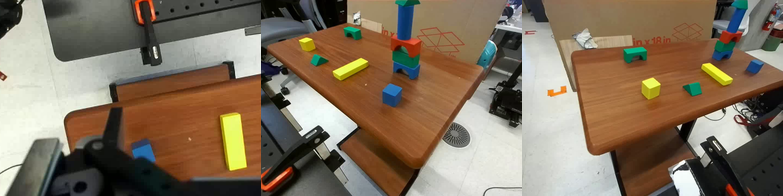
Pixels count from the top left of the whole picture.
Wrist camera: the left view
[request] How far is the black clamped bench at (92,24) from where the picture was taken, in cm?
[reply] 46.6cm
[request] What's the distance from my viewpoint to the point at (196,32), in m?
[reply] 0.475m
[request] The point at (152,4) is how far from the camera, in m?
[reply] 0.446m
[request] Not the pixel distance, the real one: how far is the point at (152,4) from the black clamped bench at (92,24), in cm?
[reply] 10.5cm
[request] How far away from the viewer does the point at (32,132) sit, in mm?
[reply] 1238mm
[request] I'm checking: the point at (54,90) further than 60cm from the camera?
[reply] yes
